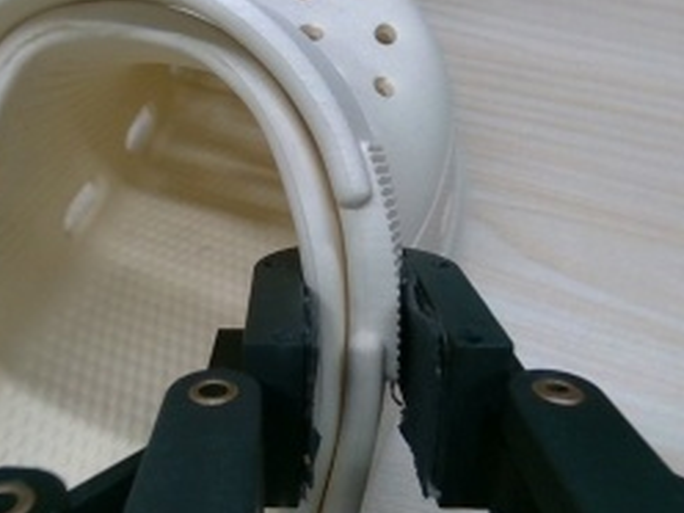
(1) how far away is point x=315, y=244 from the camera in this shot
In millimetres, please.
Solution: 91 mm
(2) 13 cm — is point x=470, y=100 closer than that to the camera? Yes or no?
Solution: no
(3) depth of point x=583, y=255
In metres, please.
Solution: 0.207 m
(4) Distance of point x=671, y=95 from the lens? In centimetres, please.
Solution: 26.4 cm
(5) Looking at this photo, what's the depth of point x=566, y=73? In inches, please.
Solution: 10.4 in
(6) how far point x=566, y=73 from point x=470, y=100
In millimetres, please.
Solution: 50 mm
